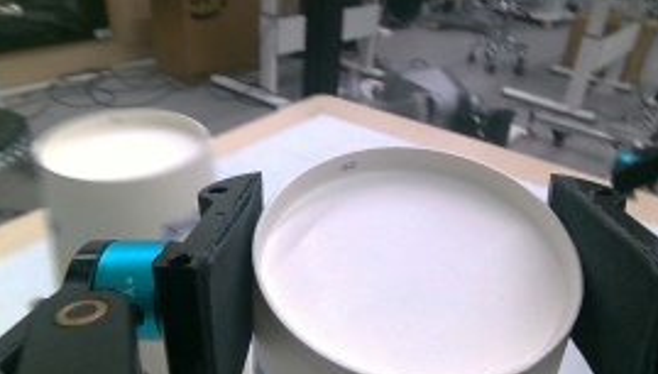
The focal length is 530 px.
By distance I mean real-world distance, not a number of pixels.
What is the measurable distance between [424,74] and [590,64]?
0.950m

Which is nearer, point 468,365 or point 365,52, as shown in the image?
point 468,365

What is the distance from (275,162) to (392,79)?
5.520 ft

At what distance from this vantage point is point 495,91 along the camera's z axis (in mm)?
2798

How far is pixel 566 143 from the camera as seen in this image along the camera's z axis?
2.290m

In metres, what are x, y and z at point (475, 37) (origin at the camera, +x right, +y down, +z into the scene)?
(1.065, -1.078, 3.816)

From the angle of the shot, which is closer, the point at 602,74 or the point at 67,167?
the point at 67,167

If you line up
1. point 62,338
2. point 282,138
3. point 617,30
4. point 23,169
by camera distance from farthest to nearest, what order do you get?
point 617,30
point 23,169
point 282,138
point 62,338

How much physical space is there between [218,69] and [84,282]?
2.689m

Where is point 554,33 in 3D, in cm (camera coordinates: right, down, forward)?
(180.8, -123.6, 419.4)

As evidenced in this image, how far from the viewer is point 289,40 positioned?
2.325 metres

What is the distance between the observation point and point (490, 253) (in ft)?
0.282

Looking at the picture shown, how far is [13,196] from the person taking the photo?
1.614m

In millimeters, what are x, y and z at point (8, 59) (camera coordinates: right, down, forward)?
(-1353, -537, 2317)

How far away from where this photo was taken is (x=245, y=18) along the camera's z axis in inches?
103.64

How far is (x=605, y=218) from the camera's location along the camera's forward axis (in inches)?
3.23

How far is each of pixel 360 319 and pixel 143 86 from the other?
8.593 ft

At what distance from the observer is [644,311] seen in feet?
0.227

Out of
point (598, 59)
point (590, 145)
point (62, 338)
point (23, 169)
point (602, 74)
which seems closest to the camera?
point (62, 338)

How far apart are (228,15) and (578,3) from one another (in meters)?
3.587

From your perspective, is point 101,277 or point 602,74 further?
point 602,74

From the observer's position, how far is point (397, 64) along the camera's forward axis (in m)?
3.076

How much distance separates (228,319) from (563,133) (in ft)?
8.237
